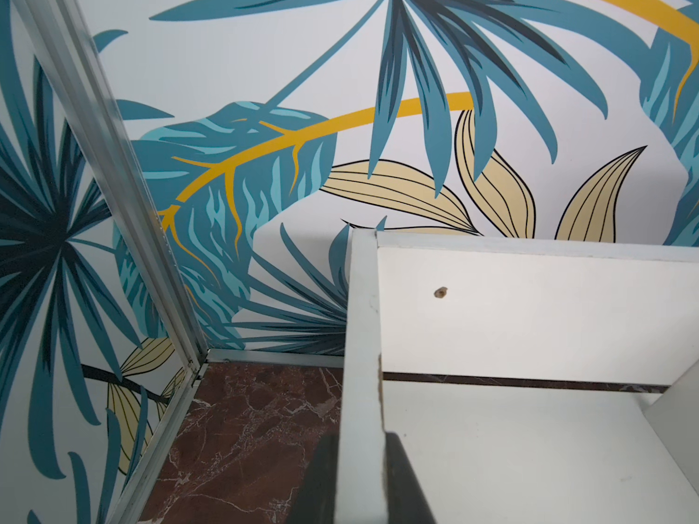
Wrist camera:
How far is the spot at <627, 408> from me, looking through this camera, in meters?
0.199 m
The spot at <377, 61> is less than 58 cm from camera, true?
yep
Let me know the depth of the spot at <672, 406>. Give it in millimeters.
180 mm
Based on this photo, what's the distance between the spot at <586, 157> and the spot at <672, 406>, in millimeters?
259 mm
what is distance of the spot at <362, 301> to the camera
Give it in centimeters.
10.9 cm
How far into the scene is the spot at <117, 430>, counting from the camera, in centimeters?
40.3 cm
